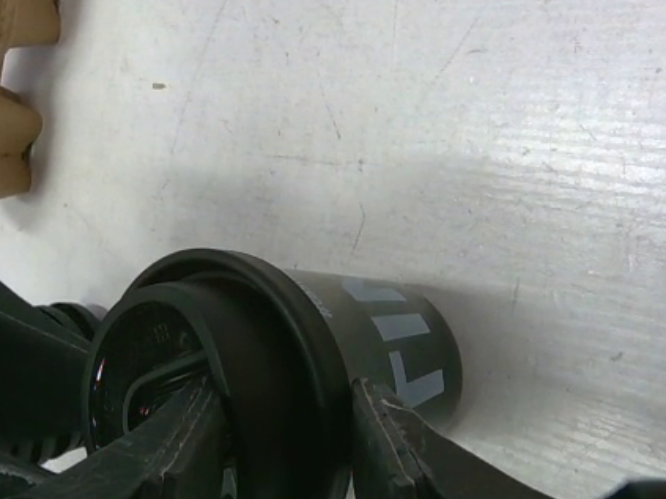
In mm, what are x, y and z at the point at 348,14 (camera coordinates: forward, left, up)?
(252, -6, 92)

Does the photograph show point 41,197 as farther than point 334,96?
Yes

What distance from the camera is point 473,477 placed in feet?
0.276

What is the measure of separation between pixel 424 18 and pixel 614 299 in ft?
0.386

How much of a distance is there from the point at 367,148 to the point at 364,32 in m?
0.045

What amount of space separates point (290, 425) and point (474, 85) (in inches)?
5.42

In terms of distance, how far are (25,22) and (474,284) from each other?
325 mm

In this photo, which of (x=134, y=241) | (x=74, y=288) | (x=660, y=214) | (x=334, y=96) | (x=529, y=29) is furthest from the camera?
(x=74, y=288)

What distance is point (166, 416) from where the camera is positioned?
0.110m

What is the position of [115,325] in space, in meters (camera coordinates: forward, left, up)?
(0.158, 0.057, -0.020)

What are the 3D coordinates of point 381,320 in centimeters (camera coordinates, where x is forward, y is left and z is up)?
(18.3, -1.4, -2.1)

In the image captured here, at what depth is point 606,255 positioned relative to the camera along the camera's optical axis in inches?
7.43

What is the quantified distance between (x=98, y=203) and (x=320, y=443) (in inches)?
11.39

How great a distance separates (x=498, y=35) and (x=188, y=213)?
0.577 ft

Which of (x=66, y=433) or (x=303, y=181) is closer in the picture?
(x=66, y=433)

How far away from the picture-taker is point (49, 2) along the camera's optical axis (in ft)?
1.293

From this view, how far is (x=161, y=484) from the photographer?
0.079m

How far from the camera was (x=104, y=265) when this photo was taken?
37.2cm

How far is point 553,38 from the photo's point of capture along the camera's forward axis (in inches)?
7.87

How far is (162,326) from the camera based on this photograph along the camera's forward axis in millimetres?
153

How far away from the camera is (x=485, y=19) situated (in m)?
0.214

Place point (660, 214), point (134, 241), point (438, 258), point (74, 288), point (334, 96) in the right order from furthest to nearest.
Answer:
1. point (74, 288)
2. point (134, 241)
3. point (334, 96)
4. point (438, 258)
5. point (660, 214)

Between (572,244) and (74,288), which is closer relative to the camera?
(572,244)
